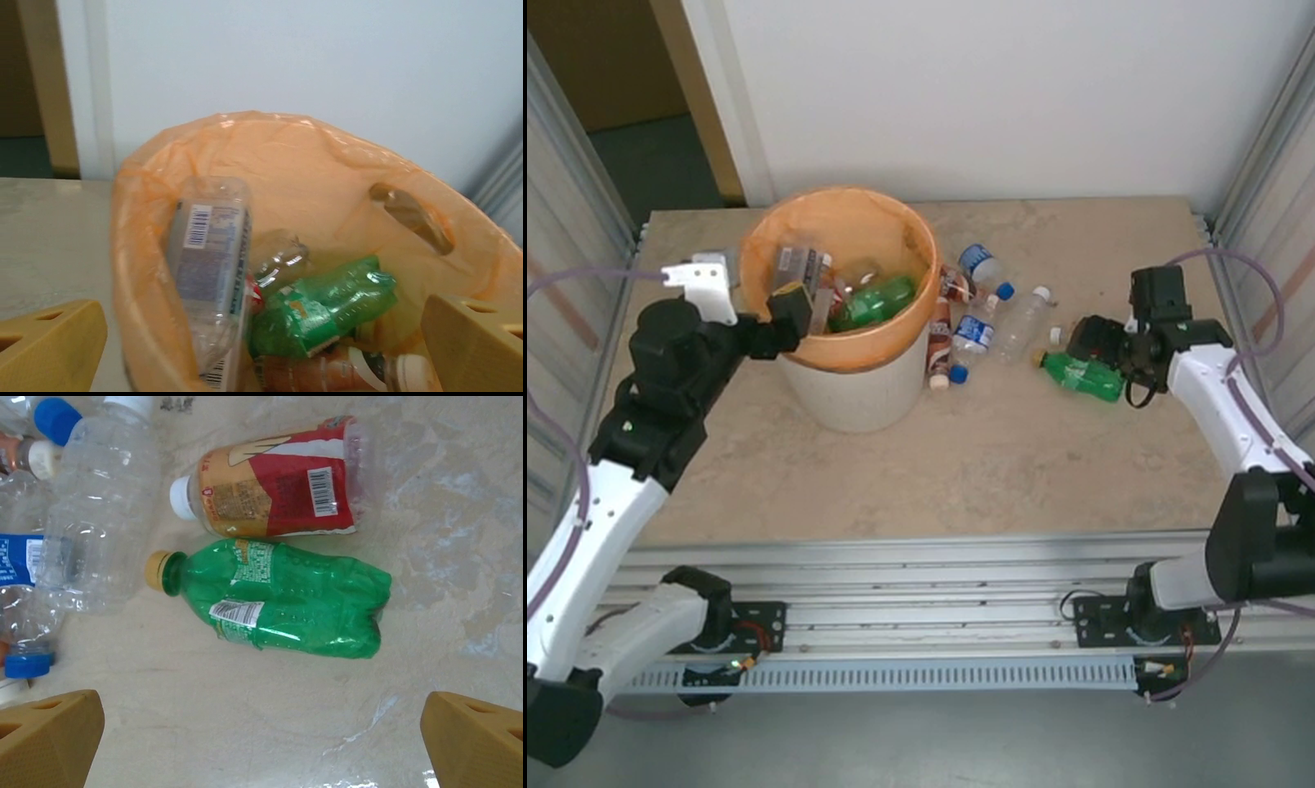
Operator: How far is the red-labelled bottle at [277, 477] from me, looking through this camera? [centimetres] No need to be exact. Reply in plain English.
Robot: The red-labelled bottle at [277, 477] sits about 17 cm away.
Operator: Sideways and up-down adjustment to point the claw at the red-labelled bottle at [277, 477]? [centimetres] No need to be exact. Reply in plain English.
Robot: Move 1 cm right and 5 cm up to align with the red-labelled bottle at [277, 477].
